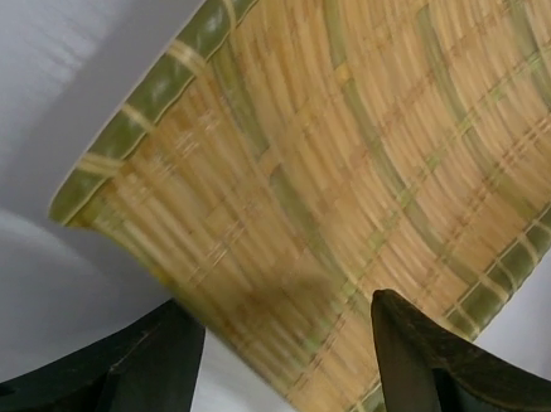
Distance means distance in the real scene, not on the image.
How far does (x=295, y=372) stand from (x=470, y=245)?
9.2 centimetres

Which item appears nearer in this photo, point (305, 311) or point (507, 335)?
point (305, 311)

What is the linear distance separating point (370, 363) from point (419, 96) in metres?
0.095

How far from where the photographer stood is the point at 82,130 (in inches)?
4.96

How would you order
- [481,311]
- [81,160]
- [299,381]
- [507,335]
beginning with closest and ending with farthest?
[81,160]
[299,381]
[481,311]
[507,335]

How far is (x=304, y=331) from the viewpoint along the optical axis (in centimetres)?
14.4

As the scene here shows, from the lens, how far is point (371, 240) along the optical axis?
0.538 ft

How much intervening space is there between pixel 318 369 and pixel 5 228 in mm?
94

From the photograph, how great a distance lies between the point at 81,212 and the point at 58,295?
0.041 metres

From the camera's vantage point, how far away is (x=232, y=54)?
0.371 ft

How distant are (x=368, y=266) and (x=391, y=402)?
0.055 m

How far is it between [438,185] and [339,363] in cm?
7.9

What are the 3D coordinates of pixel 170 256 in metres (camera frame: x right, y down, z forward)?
(-0.024, 0.012, 0.114)

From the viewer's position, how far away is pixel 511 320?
254 millimetres

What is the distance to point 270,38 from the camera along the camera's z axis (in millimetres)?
122

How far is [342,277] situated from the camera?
15.5 cm

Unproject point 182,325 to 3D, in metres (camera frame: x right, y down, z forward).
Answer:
(-0.024, 0.031, 0.126)

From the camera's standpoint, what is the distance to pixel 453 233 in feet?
0.620

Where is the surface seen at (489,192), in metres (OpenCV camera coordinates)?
(0.089, -0.006, 0.200)

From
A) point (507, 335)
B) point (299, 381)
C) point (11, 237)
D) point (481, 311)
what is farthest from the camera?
point (507, 335)

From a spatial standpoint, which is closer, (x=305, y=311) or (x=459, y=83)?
(x=305, y=311)

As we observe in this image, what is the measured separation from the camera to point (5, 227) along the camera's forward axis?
11.9 cm

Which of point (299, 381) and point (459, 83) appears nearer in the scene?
point (299, 381)
